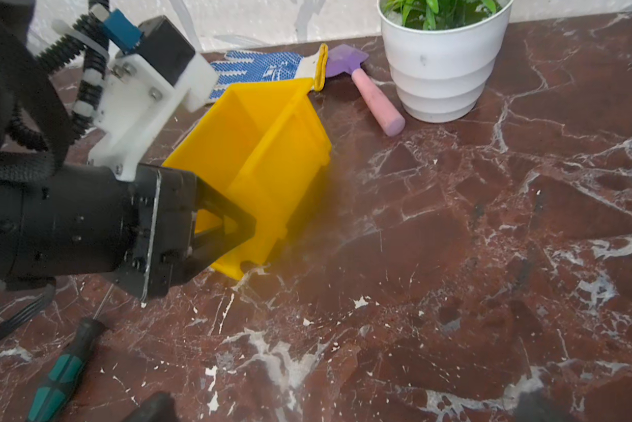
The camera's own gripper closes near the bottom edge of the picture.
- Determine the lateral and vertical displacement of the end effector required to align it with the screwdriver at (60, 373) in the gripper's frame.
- 24.5 centimetres to the left, 15.9 centimetres down
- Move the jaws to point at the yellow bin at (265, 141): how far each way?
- 7.1 centimetres to the left, 0.4 centimetres up
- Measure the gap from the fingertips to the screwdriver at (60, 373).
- About 32.5 centimetres
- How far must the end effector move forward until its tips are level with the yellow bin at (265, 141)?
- About 23.3 centimetres
